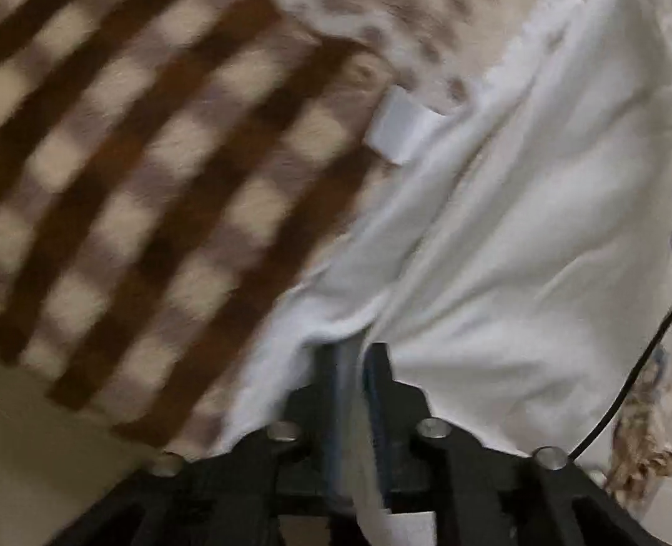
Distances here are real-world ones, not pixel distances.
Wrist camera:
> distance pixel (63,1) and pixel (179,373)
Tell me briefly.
Around 11.9 cm.
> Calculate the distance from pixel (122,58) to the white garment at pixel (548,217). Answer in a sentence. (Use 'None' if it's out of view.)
I'd say 18.0 cm.
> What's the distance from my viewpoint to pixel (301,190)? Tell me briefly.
Looks like 11.1 cm.
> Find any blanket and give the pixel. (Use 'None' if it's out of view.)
(105,128)
